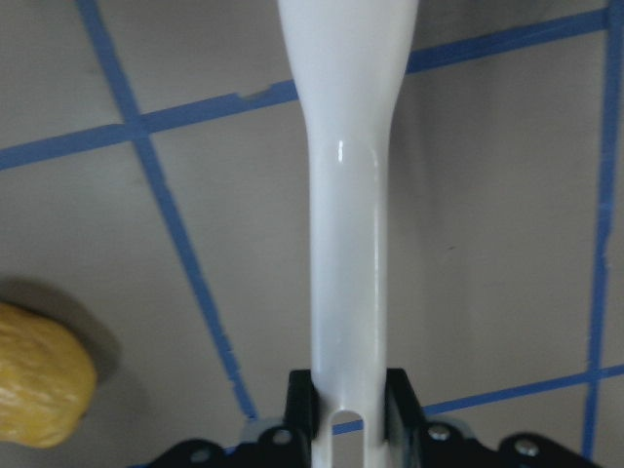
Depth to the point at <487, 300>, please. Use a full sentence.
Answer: The point at <487, 300> lies at roughly 290 mm from the camera.
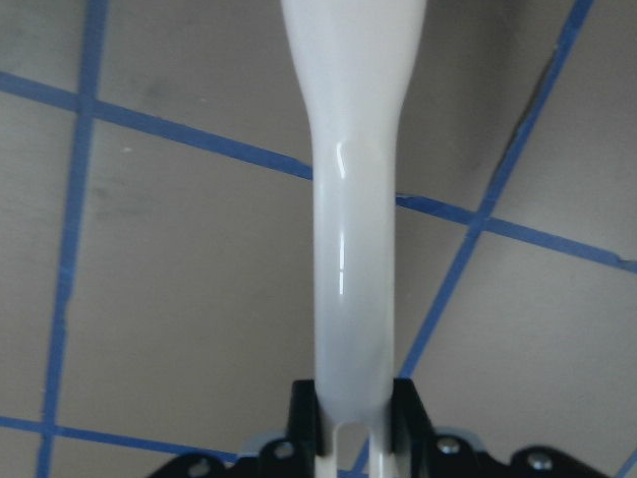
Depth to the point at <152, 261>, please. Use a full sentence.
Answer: The point at <152, 261> lies at roughly 292 mm from the camera.
